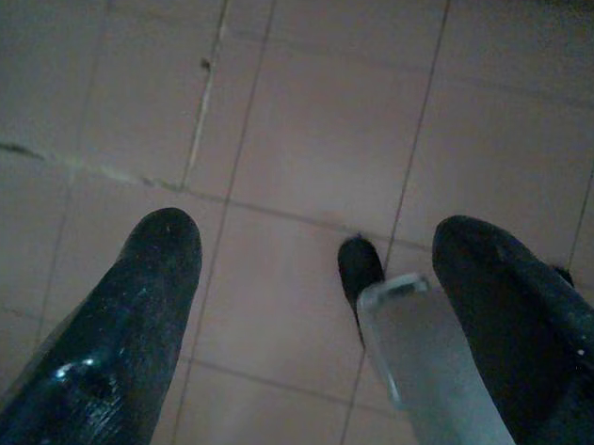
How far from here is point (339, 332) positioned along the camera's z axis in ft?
2.149

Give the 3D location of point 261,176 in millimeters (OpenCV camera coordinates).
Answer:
(-62, -80, 658)

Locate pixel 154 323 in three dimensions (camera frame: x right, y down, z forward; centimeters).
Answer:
(-2.5, 1.8, 6.8)

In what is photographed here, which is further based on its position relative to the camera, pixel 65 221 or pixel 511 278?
pixel 65 221

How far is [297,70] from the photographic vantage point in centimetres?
64.7

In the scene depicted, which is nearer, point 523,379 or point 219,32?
point 523,379

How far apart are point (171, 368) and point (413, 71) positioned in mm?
659

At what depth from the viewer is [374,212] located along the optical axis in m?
0.645

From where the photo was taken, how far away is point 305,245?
2.160 ft

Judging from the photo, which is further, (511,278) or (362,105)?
(362,105)

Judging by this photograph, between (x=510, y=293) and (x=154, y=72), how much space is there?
2.359ft

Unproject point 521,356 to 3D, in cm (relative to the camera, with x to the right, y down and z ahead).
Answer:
(4.1, 2.4, 6.8)

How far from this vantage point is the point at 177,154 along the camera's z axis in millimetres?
667

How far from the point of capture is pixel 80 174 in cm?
68.3

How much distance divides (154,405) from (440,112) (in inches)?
25.80

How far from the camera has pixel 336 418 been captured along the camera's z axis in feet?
2.164

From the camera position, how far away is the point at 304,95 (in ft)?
2.122

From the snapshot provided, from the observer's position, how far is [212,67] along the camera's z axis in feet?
2.162

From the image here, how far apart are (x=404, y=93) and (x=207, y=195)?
378mm

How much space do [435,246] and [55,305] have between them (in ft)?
2.530

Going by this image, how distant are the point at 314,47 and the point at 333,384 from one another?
0.580 meters
